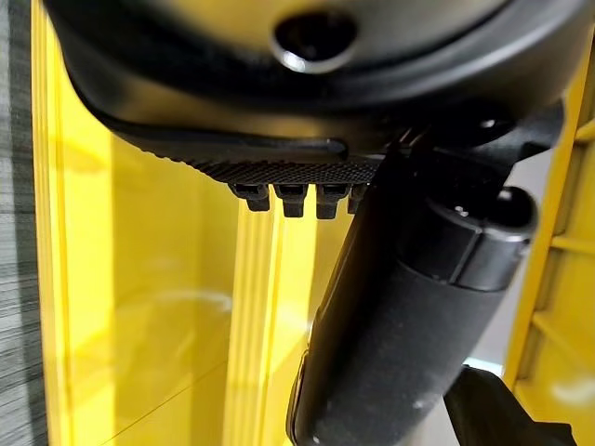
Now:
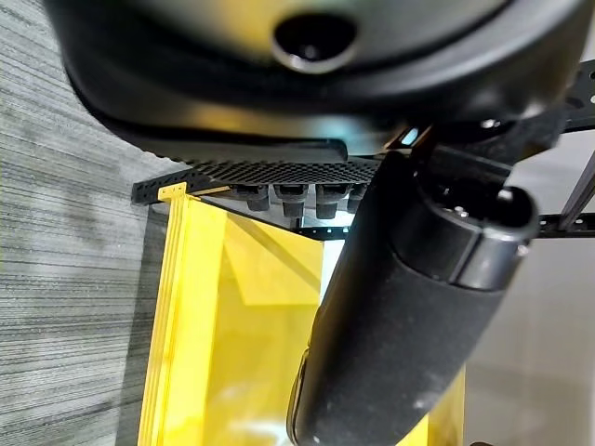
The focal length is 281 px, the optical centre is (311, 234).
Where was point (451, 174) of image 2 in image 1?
on the gripper
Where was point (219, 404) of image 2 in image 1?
[131, 205]
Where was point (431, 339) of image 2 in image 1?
on the gripper
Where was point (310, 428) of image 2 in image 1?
on the gripper
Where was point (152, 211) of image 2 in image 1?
out of view
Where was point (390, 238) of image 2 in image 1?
on the gripper
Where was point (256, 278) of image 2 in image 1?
hidden
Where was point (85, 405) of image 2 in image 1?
out of view
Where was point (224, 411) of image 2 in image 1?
[137, 214]
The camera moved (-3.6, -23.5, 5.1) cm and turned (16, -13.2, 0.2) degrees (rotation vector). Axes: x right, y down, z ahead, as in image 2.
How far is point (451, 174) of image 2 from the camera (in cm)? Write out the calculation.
Match in image 1: it moves with the camera, so can't triangulate
Depth ~ 6.1 cm
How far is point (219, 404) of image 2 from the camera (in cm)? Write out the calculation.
Match in image 1: (131, 205)
Lens distortion: small
With the camera's turn undone = (131, 205) rotated by (-16, 13.2, -0.2) degrees = (211, 284)
Shift in y = 284 - 404 = -120 px
Pixels from centre = 284 - 234 = 50 px
Depth = (focal length * move down - pixels from centre * move ahead) / shift = (281 * (-23.5) - 50 * 5.1) / (-120) = (-6603.5 - 255) / (-120) = -6858.5 / (-120) = 57.2 cm
